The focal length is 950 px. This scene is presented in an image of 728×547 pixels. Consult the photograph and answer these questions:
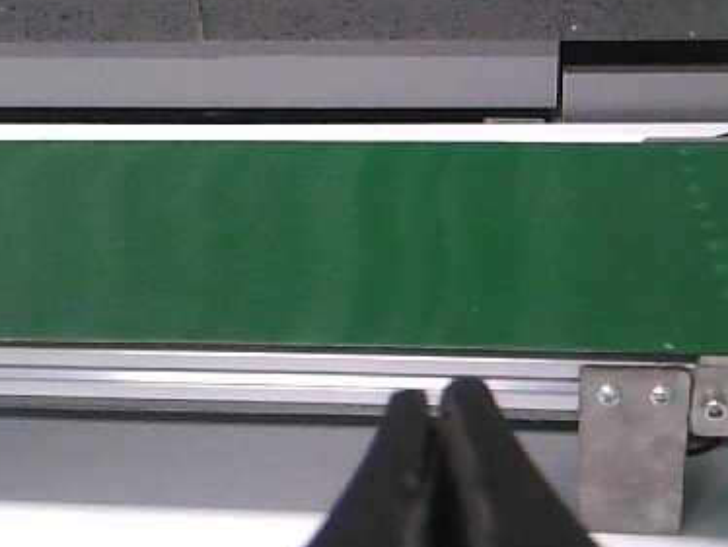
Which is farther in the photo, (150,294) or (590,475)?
(150,294)

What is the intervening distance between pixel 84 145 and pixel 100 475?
6.25 inches

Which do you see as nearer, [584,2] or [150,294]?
[150,294]

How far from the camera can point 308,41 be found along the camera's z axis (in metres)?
0.58

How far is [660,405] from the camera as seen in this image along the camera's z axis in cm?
28.9

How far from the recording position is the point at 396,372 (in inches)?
12.03

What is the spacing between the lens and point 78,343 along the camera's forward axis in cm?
32.7

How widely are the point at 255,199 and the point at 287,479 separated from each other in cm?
11.2

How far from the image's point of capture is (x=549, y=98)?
22.92 inches

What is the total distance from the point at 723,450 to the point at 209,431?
19.5 cm

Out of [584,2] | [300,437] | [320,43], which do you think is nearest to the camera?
[300,437]

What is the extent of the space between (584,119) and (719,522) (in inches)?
12.64

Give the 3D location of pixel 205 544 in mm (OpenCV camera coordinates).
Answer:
(-53, 91, 340)

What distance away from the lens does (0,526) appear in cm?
35.6

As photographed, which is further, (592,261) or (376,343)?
(592,261)

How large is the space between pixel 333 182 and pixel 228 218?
0.05 meters

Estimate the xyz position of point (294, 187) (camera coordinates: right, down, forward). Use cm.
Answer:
(-2.9, -3.6, 40.0)

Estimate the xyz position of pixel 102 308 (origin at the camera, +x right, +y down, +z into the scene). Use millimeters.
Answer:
(-89, 11, 339)

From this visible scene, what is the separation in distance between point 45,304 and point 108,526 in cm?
8.0

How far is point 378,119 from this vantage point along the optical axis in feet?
2.00

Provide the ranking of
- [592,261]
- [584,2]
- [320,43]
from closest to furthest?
[592,261] < [584,2] < [320,43]

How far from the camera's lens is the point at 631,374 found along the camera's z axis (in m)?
0.29

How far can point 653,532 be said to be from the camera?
0.32 metres
